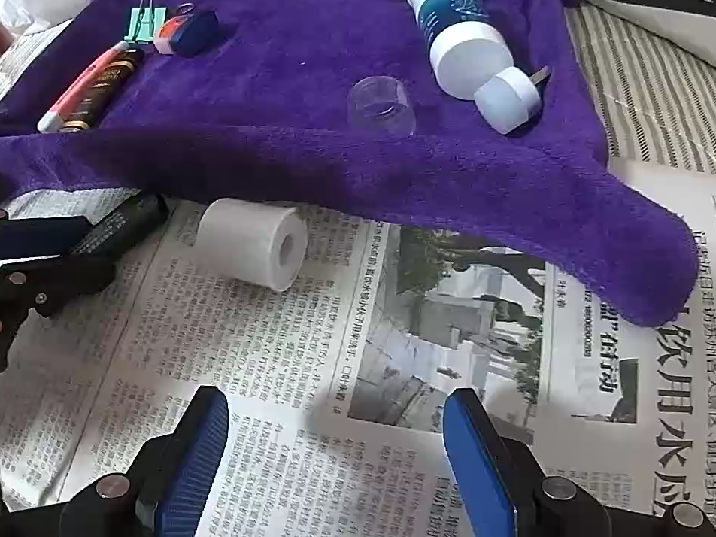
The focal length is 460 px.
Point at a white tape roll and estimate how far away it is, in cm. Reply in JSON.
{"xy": [256, 241], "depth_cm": 15.0}
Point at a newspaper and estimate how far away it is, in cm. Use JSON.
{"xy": [402, 520], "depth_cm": 12.4}
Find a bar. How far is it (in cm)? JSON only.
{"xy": [124, 226], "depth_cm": 18.8}
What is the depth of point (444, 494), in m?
0.12
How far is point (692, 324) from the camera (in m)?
0.13
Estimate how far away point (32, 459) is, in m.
0.15
